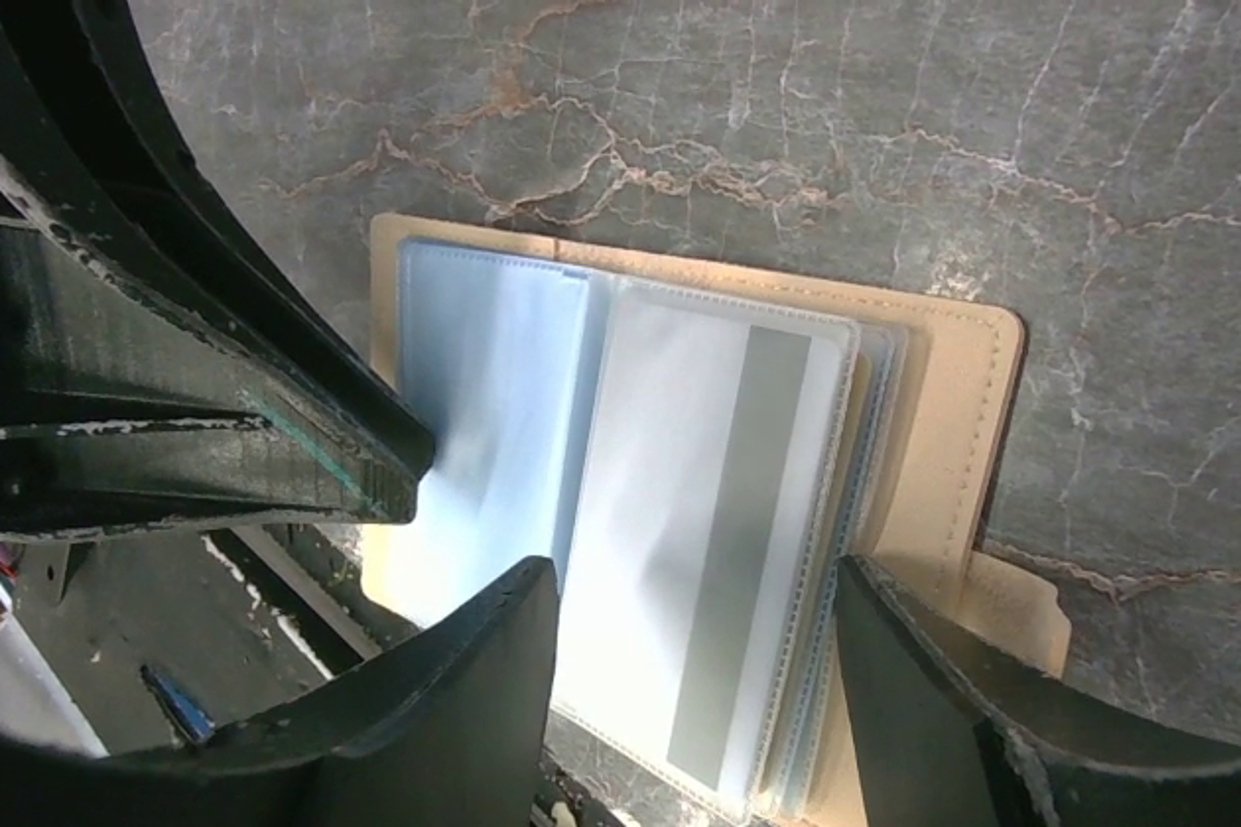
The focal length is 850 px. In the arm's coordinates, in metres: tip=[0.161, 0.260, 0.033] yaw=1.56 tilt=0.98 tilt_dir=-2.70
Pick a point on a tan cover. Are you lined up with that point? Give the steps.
Tan cover: pixel (976, 589)
Where the gripper would land if it went straight down: (749, 561)
Offset right in the picture: about 0.042 m
Offset up in the picture: about -0.003 m
Picture right, in the arm's axes = (cos(yaw), sin(yaw)) = (cos(1.56), sin(1.56)) = (0.011, 1.000)
Picture up, in the arm's axes = (-sin(yaw), cos(yaw)) = (-1.000, 0.011)
Move = offset right * picture right + offset up * picture up = 0.042 * (0.011, 1.000) + (-0.003) * (-1.000, 0.011) = (0.003, 0.042) m
New position = tip + move = (0.161, 0.260) + (0.003, 0.042) = (0.164, 0.302) m
Distance to move = sqrt(0.003^2 + 0.042^2) = 0.042 m
Lined up (within 0.02 m)? 0.042 >= 0.02, so no
